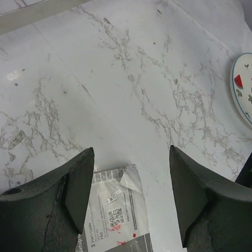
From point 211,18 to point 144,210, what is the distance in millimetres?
461

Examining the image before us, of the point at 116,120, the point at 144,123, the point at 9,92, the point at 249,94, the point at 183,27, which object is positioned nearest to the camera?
the point at 9,92

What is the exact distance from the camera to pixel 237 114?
449mm

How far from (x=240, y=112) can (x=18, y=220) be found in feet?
1.536

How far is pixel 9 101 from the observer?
0.846 ft

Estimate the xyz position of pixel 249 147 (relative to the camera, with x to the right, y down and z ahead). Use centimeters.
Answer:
(27.1, 4.8, 44.0)

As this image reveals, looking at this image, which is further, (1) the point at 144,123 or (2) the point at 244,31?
(2) the point at 244,31

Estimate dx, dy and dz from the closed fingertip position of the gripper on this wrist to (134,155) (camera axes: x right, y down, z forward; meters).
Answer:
(0.010, 0.026, 0.166)

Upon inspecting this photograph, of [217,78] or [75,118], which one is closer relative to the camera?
[75,118]

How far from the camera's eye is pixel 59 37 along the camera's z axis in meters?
0.306

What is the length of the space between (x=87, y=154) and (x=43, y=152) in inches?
6.15

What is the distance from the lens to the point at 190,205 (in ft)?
0.301

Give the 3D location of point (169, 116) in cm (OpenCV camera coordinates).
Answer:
(7.8, -1.7, 36.3)

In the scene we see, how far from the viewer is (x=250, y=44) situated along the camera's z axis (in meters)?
0.538

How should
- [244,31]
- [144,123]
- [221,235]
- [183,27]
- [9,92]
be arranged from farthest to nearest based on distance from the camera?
[244,31]
[183,27]
[144,123]
[9,92]
[221,235]

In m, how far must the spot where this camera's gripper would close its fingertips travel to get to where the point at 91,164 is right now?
0.030

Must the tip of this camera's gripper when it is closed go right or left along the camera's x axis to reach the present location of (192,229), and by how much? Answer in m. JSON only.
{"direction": "right", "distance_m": 0.026}

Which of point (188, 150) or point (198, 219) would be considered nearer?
point (198, 219)

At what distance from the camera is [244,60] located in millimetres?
492

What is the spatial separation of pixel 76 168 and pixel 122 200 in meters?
0.190

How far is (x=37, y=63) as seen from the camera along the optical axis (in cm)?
28.3

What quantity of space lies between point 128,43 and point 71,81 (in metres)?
0.129

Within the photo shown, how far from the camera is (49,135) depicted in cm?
26.9

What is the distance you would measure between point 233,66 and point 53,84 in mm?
386

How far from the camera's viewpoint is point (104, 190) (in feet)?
0.888

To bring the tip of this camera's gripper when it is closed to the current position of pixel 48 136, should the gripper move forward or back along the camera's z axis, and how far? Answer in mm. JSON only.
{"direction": "forward", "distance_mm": 119}

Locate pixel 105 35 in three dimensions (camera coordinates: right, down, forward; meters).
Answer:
(-0.034, -0.149, 0.341)
